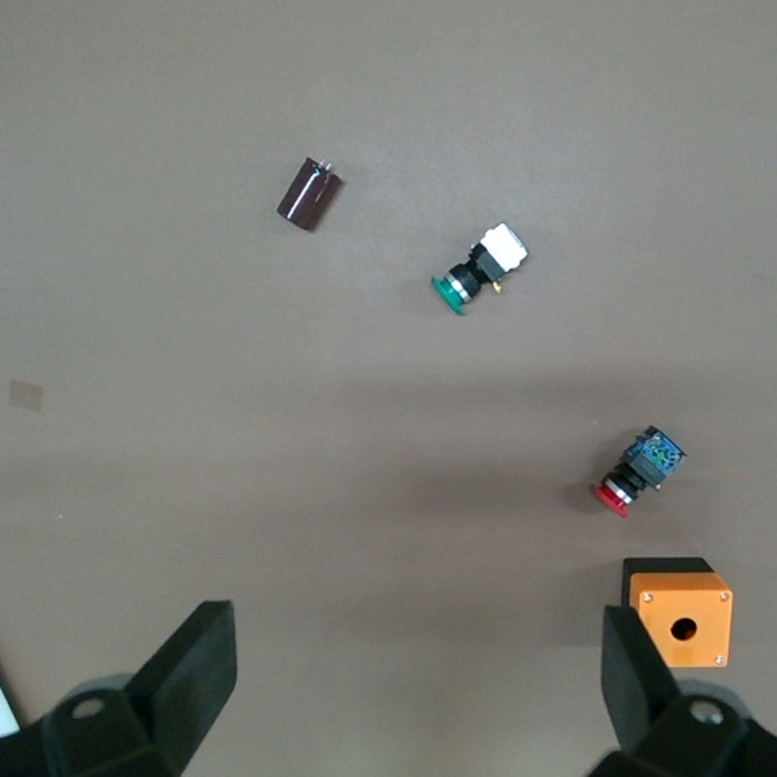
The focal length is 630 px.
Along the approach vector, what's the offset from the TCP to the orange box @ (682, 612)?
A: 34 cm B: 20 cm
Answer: A
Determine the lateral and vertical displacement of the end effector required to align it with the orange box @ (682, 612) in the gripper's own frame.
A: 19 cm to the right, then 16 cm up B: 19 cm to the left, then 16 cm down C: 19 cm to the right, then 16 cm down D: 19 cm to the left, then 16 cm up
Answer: C
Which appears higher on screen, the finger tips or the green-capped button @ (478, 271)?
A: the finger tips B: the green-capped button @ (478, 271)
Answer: B
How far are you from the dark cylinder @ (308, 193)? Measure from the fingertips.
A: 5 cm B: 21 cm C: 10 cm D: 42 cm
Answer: D
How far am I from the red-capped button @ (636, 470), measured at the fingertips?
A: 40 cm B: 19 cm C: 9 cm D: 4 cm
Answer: A
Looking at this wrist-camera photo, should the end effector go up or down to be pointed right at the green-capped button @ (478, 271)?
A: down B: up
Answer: B
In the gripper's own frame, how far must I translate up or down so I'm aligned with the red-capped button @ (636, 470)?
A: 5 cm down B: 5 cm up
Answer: A
